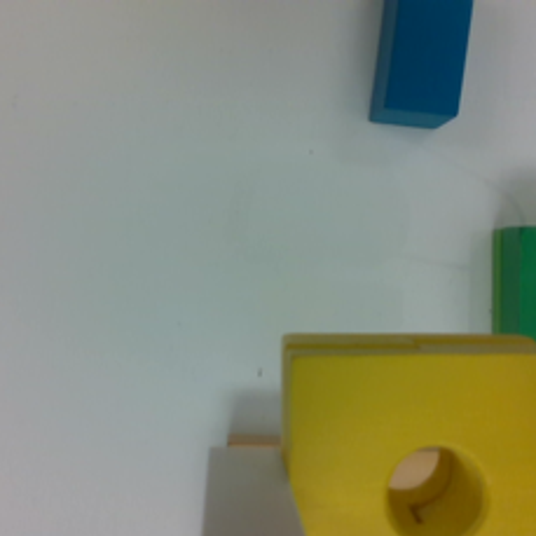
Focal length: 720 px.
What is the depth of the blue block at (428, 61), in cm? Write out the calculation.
Real size ≈ 3.3 cm
Opposite edges: (380, 55), (463, 66)
Size in pixels = √((463 − 380)² + (66 − 55)²) = 84 px
Depth = focal length × real size ÷ size in pixels = 720 × 3.3 ÷ 84 = 28.3 cm
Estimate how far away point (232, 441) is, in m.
0.31
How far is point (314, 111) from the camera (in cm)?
30.7
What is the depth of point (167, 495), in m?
0.32
